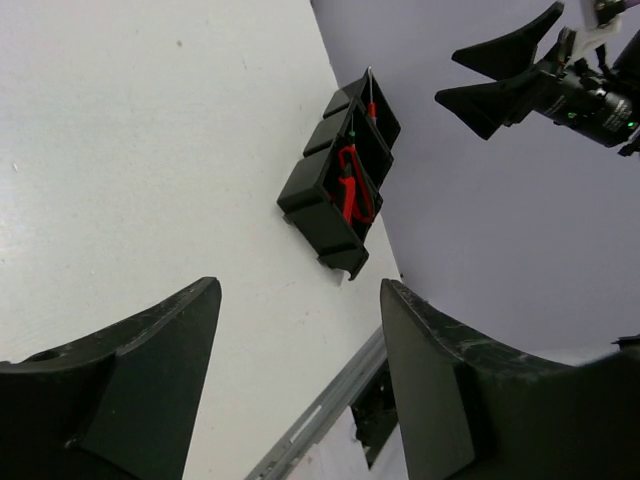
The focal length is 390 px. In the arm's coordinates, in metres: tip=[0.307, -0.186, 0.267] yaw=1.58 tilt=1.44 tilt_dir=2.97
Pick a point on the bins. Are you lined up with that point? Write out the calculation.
Bins: at (318, 205)
Spot straight below the gripper: (40, 358)
Error right in the picture ≈ 0.242 m
Error up in the picture ≈ 0.222 m
Picture right, in the arm's axes = (cos(yaw), sin(yaw)) = (cos(1.58), sin(1.58)) = (-0.009, 1.000)
Picture up, in the arm's axes = (-sin(yaw), cos(yaw)) = (-1.000, -0.009)
Move = error right × picture right + error up × picture up = 0.242 × (-0.009, 1.000) + 0.222 × (-1.000, -0.009) = (-0.224, 0.240) m
Goal = tip + move = (0.307, -0.186) + (-0.224, 0.240) = (0.083, 0.054) m
Distance to move = √((-0.224)² + 0.240²) = 0.328 m
Lined up (within 0.02 m)? 0.328 ≥ 0.02, so no
